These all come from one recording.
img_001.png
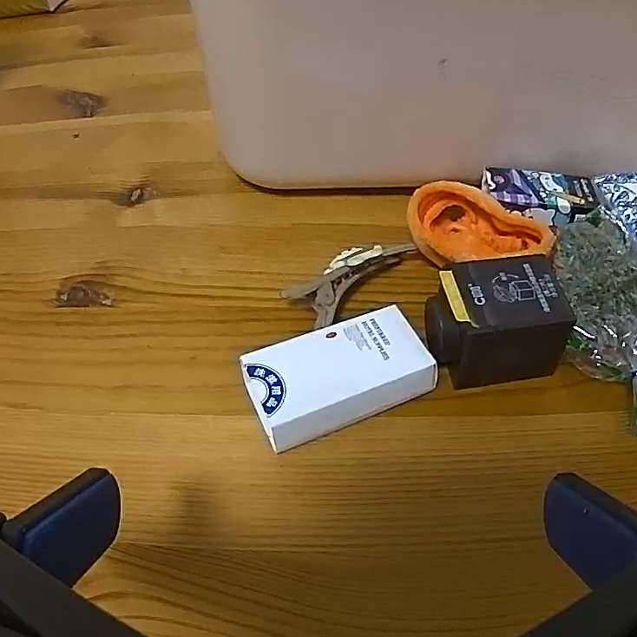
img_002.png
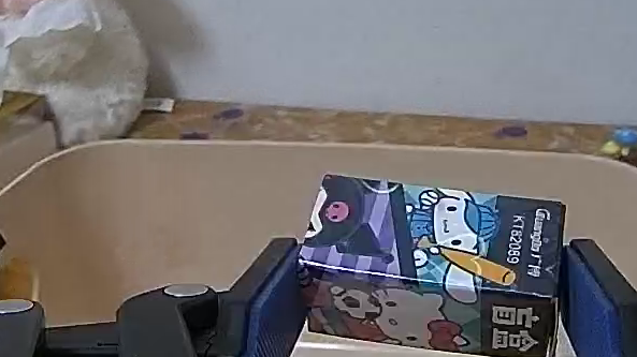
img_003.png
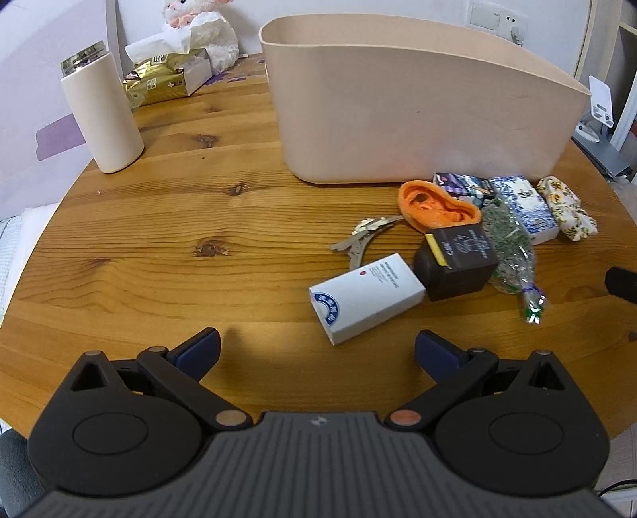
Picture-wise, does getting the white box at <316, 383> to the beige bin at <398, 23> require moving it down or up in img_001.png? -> up
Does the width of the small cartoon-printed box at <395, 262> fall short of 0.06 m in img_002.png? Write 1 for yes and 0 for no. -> 1
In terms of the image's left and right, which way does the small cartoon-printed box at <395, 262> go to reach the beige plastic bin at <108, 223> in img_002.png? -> left
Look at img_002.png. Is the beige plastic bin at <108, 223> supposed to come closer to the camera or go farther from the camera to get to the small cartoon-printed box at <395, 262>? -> closer
